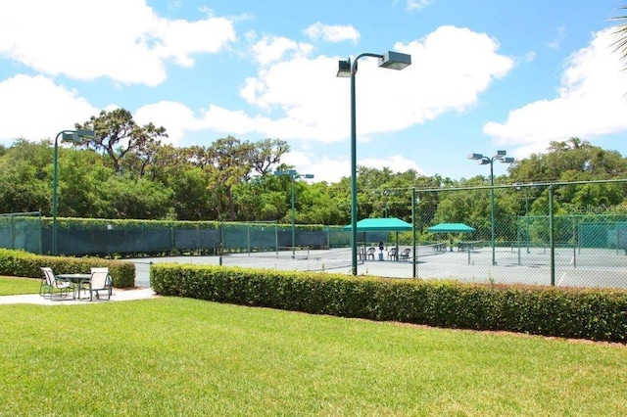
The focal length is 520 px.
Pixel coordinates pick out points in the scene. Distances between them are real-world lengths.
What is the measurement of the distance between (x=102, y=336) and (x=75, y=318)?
2.22 meters

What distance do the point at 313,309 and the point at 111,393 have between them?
6.26m

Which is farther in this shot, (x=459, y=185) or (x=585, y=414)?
(x=459, y=185)

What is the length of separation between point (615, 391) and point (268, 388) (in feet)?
11.9

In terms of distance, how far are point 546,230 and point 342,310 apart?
1721cm

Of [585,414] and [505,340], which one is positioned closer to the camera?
[585,414]

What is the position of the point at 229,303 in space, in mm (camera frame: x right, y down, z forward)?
(-2020, 2304, 12484)

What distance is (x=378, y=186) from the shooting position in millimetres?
74625

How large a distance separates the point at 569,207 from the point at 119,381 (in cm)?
3936

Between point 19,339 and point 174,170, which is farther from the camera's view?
point 174,170

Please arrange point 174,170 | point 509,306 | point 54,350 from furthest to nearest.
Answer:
point 174,170 → point 509,306 → point 54,350

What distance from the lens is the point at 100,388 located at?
543cm

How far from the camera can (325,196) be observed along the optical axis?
224 ft

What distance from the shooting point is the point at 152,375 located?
5.91 metres

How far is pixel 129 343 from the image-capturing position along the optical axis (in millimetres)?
7559

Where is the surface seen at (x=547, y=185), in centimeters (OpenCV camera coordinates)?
(446, -44, 988)

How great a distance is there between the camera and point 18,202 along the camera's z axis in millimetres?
37531

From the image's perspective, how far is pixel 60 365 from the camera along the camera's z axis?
6246 millimetres

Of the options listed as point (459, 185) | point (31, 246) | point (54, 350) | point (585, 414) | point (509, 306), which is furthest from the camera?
point (459, 185)

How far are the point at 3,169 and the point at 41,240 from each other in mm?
19101

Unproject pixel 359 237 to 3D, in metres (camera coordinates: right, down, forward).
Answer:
(4.25, 2.70, 48.28)

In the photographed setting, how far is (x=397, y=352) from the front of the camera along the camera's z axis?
7.18m

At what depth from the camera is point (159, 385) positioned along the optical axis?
5.56 meters
